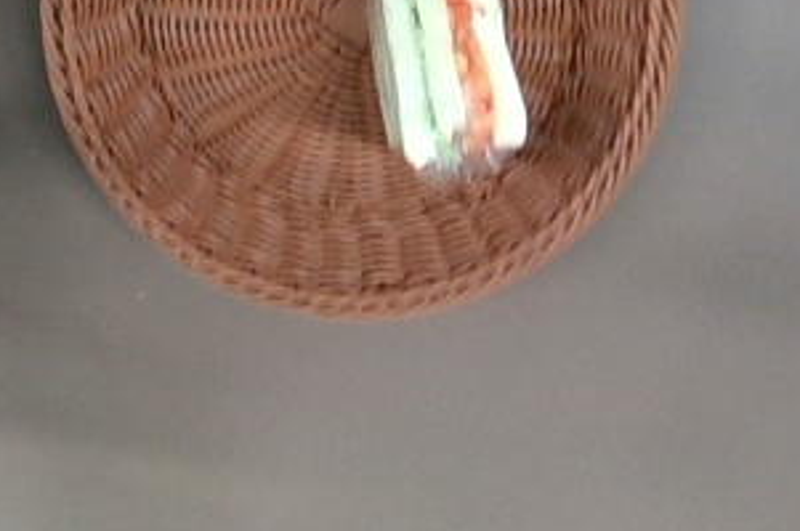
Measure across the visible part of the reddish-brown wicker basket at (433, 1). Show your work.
Physical size ≈ 28.8 cm
Edges: (43, 1), (679, 1)
Size in pixels = 679 - 43 = 636 px
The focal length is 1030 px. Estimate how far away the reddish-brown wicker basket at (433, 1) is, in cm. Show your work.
Depth = focal length * physical size / size in pixels = 1030 * 28.8 / 636 = 46.6 cm
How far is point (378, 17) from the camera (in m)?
0.45
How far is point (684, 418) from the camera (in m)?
0.60
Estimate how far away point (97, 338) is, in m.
0.59
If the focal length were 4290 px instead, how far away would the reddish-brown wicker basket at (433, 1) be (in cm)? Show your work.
Depth = focal length * physical size / size in pixels = 4290 * 28.8 / 636 = 194.3 cm
